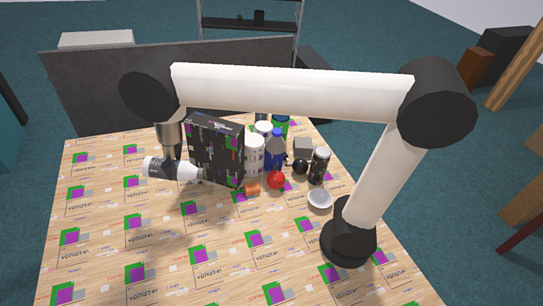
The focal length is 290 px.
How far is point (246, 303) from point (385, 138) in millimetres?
485

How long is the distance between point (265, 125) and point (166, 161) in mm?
386

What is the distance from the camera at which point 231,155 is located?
32.01 inches

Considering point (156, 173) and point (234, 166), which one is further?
point (234, 166)

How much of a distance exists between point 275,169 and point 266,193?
0.088 meters

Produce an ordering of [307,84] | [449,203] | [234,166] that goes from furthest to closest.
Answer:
[449,203] > [234,166] > [307,84]

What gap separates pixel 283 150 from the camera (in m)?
0.904

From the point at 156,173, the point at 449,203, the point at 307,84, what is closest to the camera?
the point at 307,84

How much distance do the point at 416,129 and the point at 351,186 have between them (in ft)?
1.764

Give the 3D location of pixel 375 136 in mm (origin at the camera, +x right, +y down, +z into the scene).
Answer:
(865, -139, 2403)

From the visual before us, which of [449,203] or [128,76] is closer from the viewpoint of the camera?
[128,76]

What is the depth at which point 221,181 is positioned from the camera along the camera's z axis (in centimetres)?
90.7

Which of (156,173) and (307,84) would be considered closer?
(307,84)

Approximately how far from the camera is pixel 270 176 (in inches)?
35.36

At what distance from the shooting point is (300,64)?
2373 mm

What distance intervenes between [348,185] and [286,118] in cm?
31.2

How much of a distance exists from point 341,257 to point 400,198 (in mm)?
1380

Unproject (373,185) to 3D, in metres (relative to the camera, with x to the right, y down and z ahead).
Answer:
(0.205, 0.066, 0.584)

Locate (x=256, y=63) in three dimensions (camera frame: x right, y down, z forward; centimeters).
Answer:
(-6.5, -38.8, 125.4)

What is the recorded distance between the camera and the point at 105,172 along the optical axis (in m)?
0.920

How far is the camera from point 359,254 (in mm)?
714

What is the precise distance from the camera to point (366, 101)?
0.458m

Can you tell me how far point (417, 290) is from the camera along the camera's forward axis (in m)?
0.728
